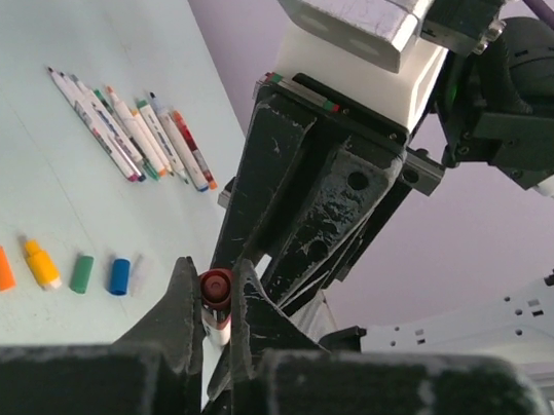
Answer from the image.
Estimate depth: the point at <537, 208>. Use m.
Roughly 0.723 m

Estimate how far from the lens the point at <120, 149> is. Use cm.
Roughly 44.0 cm

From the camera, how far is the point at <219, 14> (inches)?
Roughly 30.3 in

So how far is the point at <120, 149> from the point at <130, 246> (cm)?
Roughly 10.1 cm

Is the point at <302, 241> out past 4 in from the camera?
Yes

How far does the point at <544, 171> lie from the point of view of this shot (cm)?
Roughly 24.3 cm

